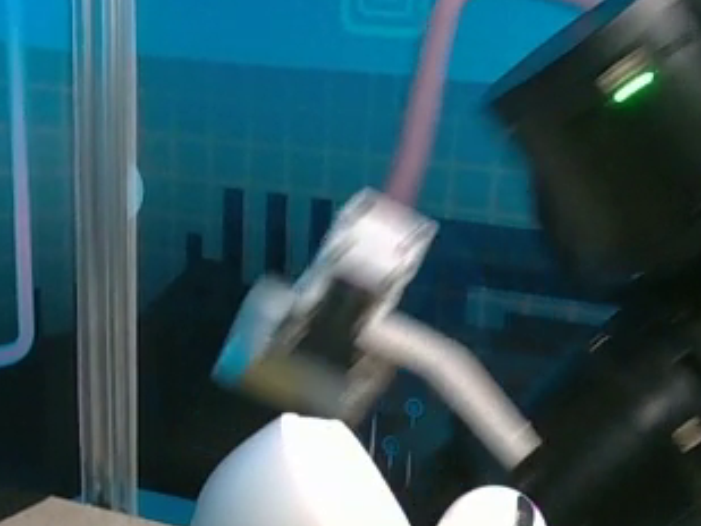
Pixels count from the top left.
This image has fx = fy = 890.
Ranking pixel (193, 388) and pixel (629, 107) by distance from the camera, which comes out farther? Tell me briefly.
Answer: Farther: pixel (193, 388)
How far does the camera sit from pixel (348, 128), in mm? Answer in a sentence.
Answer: I'd estimate 762mm.
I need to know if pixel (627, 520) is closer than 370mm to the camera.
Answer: yep
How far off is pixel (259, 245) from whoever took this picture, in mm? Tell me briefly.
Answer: Around 810mm.
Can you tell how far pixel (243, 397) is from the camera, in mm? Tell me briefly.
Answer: Roughly 837mm.
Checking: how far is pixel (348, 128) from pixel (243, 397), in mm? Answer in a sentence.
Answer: My estimate is 267mm.
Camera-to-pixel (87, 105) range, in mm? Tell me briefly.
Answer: Somewhere near 835mm.
